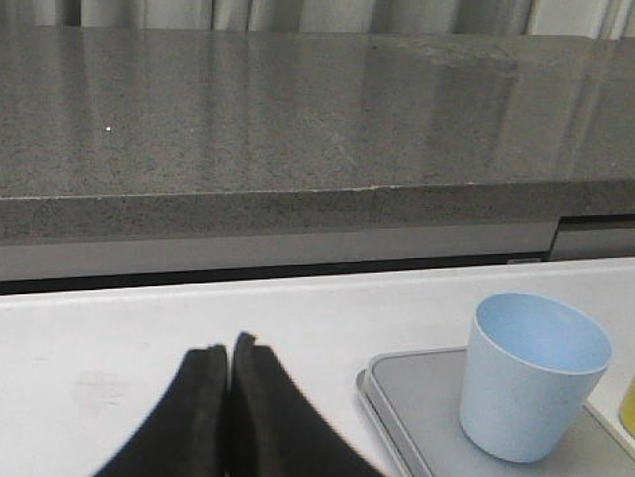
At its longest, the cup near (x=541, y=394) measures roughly 10.0 cm.
